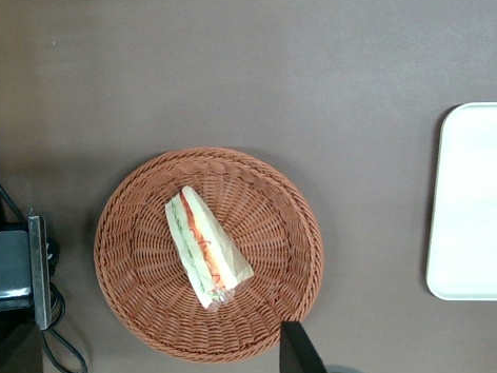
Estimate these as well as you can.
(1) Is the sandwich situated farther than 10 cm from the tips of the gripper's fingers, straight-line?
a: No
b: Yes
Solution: b
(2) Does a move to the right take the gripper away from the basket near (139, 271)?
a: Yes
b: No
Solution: a
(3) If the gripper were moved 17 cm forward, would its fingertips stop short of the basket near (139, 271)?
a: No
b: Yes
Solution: b
